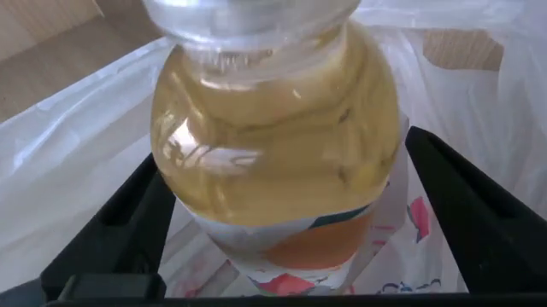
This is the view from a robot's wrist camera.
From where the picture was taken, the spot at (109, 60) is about 33.1 centimeters away.
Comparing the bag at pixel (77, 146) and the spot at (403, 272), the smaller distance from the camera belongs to the spot at (403, 272).
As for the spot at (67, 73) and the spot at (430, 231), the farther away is the spot at (67, 73).
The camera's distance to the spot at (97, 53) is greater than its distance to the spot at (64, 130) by 7.7 centimeters.
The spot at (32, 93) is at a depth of 30.7 centimeters.
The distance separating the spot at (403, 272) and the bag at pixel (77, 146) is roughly 27.8 centimeters.
